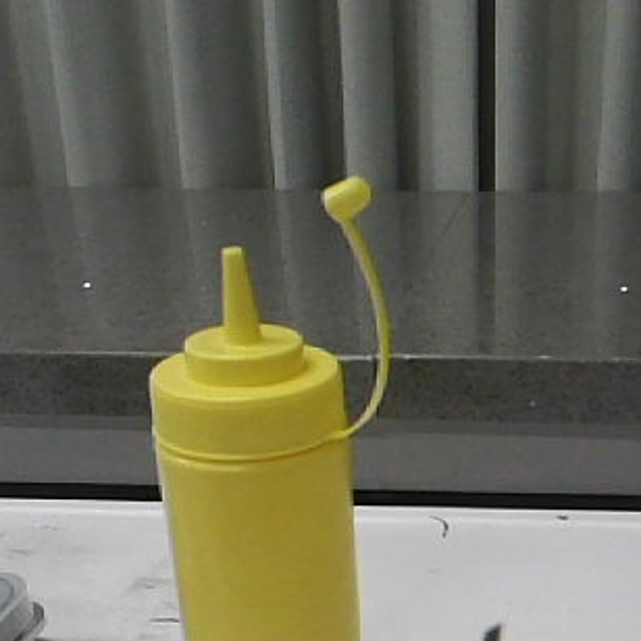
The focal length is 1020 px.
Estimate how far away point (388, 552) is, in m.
0.562
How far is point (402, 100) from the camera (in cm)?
114.1
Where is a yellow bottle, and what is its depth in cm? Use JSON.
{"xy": [250, 433], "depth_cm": 31.2}
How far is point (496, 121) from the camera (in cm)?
112.5
